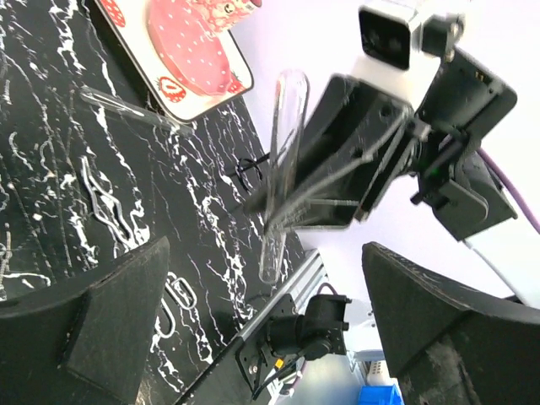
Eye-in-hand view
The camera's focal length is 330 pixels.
### What's the depth to point <315, 296>? Measure in m. Tell me briefly.
Looks like 0.53 m.

### quick q: point <524, 106> farther from cam than point <164, 255>?
Yes.

### Between point <241, 107> and point <96, 24>, which is nearer the lens? Tell me briefly.
point <96, 24>

### Give me the depth of point <342, 18>. Measure in m. Tell me briefly.
0.68 m from the camera.

### what depth is point <128, 393> at
Measure in m. Tell me briefly.
Estimated at 0.11 m.

### I'd like to know the distance between point <164, 255> and point <315, 296>. Measure in m. Tell me briefly.
Roughly 0.43 m in a straight line.

